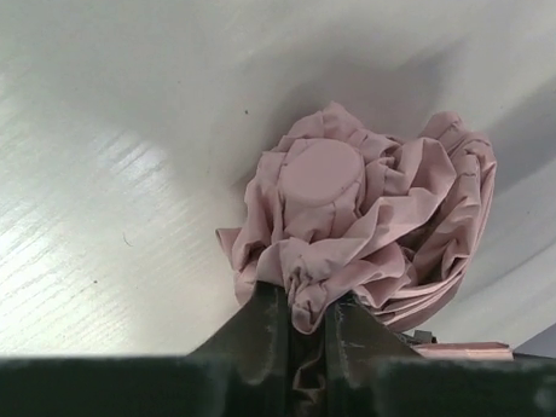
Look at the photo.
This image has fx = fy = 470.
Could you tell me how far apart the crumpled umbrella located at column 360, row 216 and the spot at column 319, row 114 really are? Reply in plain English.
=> I'd say 32 mm.
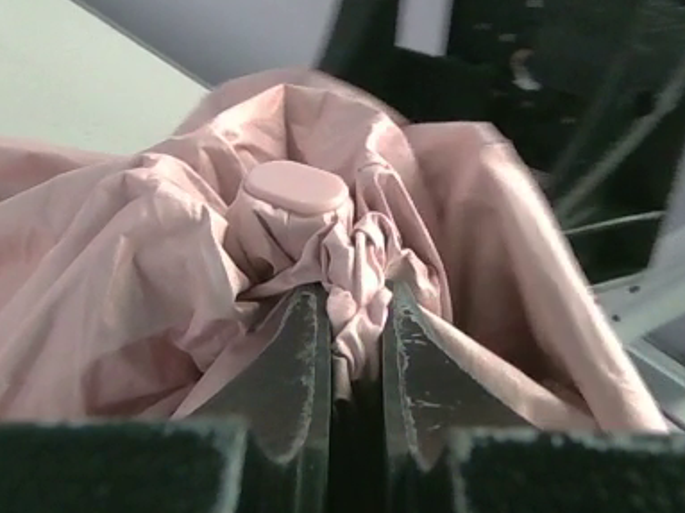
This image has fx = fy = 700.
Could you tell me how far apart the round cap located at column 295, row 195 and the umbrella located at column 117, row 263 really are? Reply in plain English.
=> I'd say 35 mm.
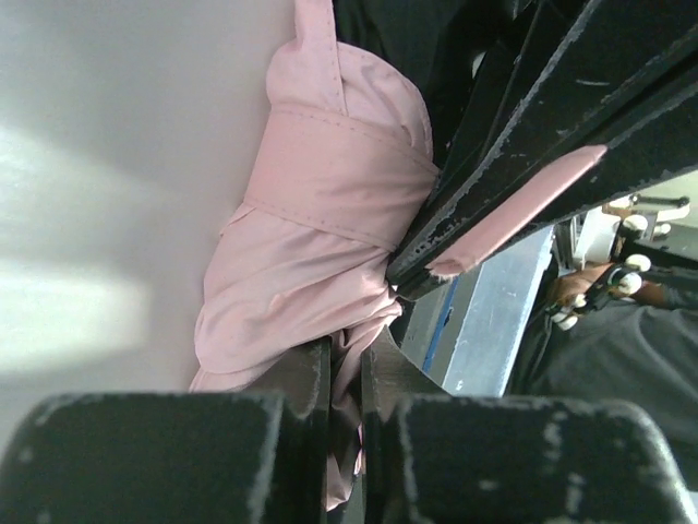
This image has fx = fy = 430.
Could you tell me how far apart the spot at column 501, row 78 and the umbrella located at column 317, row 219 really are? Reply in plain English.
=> I'd say 66 mm.
